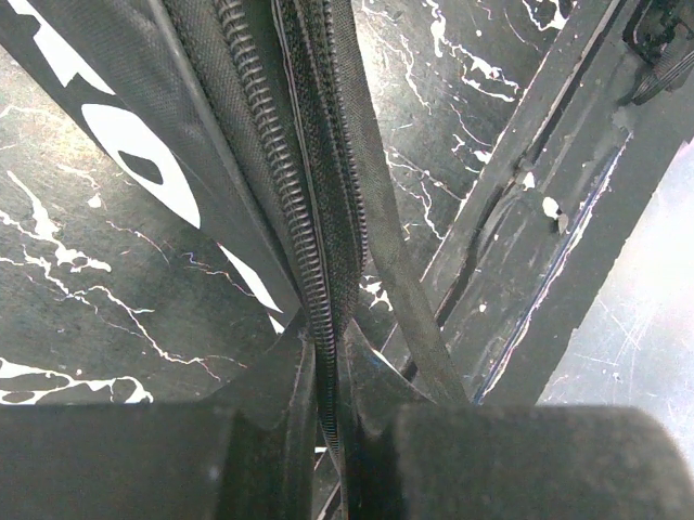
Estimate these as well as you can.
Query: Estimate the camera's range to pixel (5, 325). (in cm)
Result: Roughly 23 cm.
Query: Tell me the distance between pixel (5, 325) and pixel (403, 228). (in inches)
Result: It comes to 9 in.
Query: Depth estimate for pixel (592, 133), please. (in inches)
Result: It's roughly 14 in from the lens.
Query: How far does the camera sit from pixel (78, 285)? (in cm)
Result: Somewhere near 24 cm.
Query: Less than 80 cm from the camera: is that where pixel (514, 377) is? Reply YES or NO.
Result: YES
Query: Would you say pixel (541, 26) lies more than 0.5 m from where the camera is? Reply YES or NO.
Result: NO
